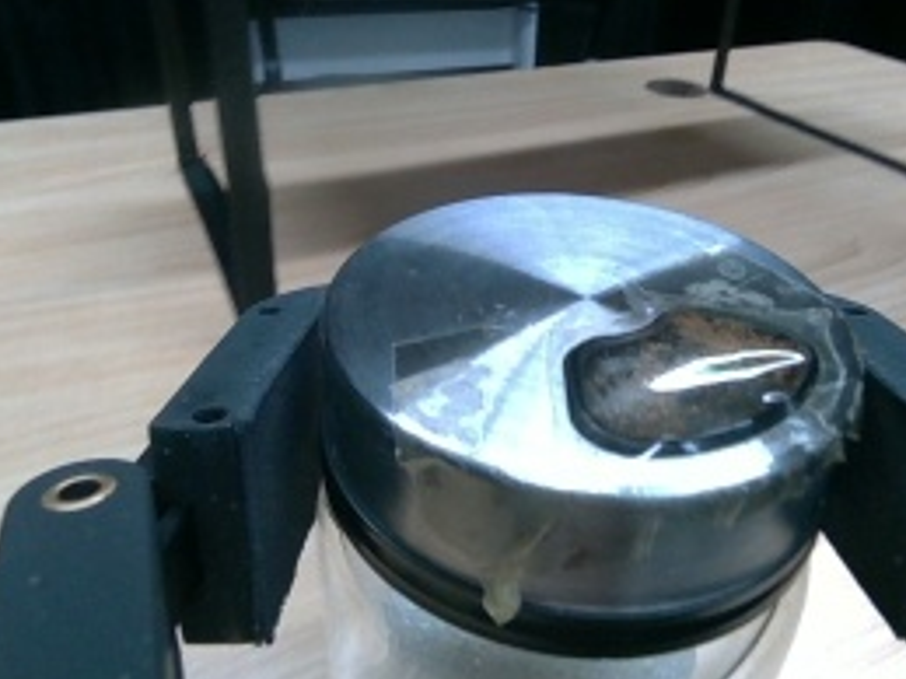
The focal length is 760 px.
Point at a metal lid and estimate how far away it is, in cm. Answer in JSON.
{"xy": [592, 362], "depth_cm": 7.6}
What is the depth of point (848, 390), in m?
0.07
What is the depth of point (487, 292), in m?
0.09
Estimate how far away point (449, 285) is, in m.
0.09
